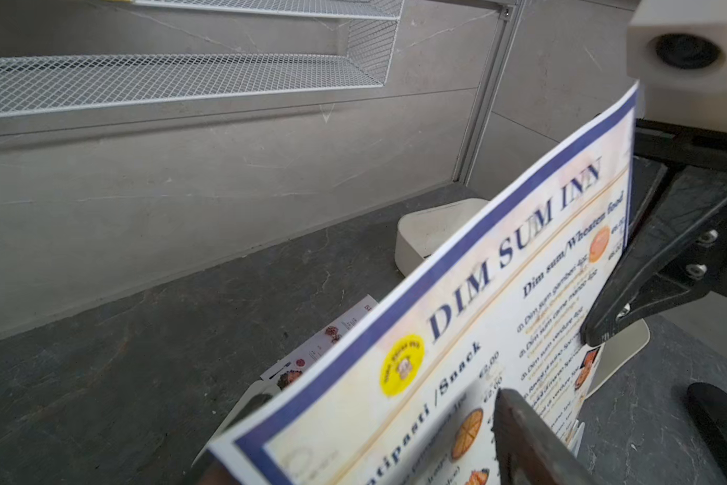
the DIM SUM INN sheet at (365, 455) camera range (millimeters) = 69
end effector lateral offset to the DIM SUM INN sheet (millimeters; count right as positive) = -4
